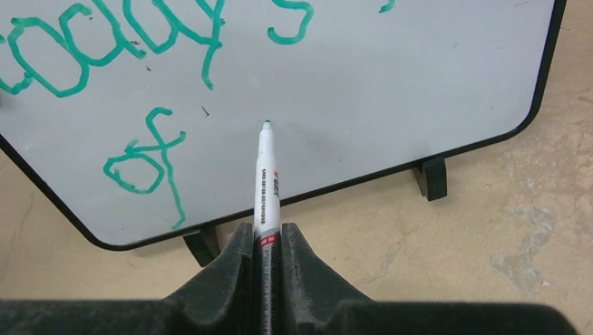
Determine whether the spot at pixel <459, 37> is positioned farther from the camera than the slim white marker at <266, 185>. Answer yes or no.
yes
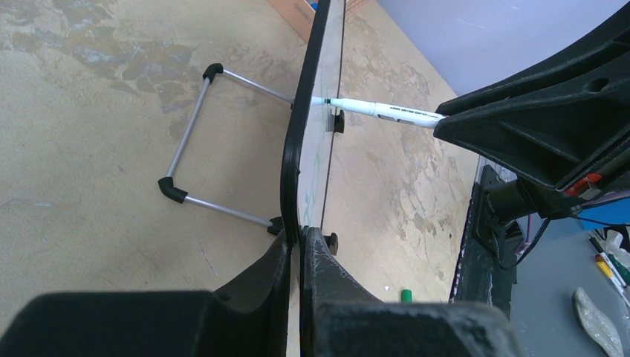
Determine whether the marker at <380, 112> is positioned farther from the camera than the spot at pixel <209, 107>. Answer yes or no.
no
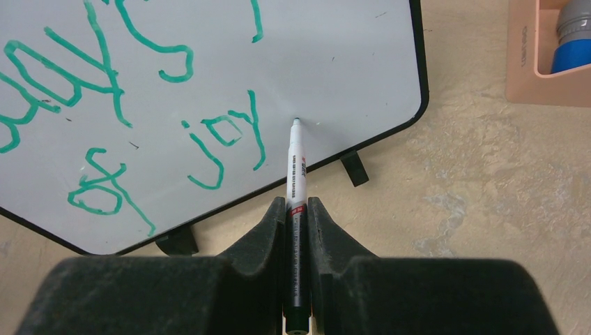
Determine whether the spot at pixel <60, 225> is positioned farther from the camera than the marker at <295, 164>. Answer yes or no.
yes
